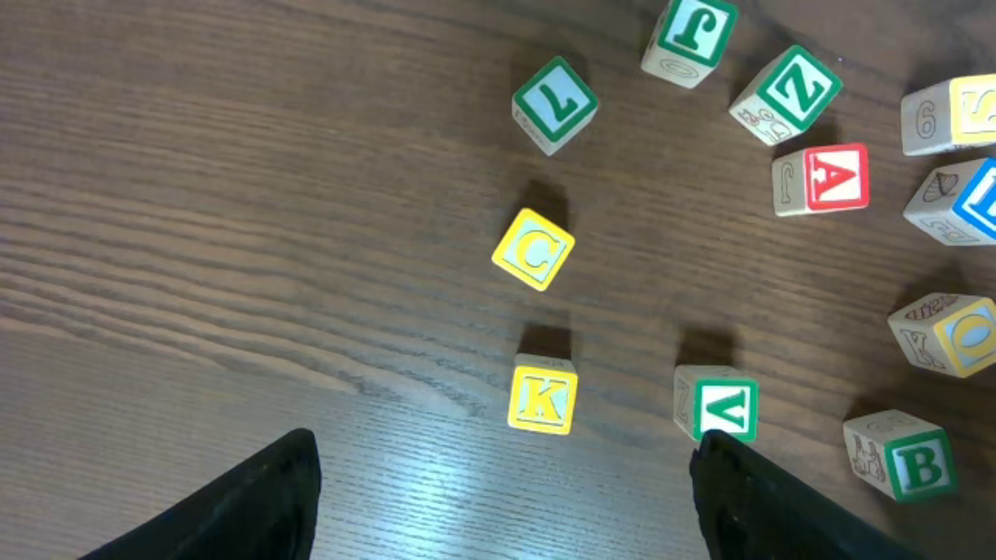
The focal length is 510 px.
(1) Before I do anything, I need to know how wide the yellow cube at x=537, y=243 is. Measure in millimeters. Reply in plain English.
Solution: It measures about 30 mm.
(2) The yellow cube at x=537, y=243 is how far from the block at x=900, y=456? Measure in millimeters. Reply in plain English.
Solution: Just about 199 mm.
